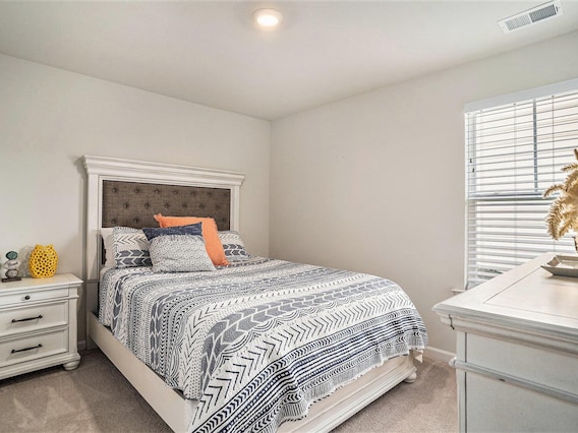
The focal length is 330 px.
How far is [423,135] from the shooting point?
2.84m

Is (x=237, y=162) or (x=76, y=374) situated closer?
(x=76, y=374)

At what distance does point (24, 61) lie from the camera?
2563 millimetres

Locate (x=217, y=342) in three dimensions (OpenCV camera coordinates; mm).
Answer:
(-306, 534, 1395)

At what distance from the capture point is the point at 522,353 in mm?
675

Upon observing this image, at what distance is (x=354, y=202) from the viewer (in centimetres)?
333

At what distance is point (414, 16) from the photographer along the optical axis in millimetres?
1991

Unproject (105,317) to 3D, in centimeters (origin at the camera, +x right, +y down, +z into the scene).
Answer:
(-138, 76, 244)

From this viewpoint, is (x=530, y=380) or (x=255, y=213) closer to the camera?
(x=530, y=380)

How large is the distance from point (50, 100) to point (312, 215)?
265cm

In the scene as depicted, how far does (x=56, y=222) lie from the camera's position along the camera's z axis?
2.71 meters

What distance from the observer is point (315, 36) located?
2.20 metres

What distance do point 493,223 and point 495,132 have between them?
26.9 inches

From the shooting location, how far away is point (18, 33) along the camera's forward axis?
2.17 m

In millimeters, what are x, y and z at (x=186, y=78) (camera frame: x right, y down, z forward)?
(-906, -1219, 2898)

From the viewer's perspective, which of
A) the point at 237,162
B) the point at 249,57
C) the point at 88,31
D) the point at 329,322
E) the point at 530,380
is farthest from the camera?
the point at 237,162

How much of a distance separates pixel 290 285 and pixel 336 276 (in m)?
0.43

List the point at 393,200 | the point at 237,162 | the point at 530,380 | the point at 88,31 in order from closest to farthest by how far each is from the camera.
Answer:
the point at 530,380, the point at 88,31, the point at 393,200, the point at 237,162

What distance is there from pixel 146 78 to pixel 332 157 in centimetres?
193

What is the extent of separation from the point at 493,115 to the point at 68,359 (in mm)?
3672

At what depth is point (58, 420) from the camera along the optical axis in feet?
6.00

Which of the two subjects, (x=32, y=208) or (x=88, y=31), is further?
(x=32, y=208)

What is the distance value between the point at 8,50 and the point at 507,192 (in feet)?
12.6
